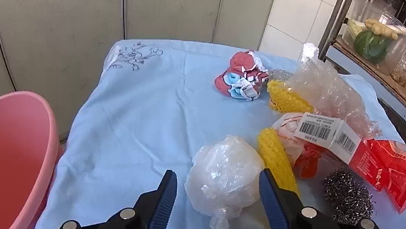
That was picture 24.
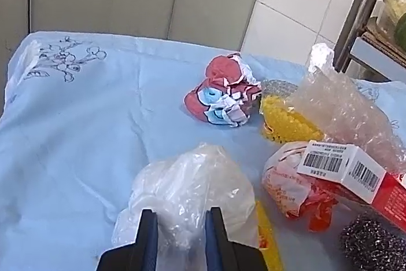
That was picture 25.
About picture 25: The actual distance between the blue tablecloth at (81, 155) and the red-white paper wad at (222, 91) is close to 126 mm.
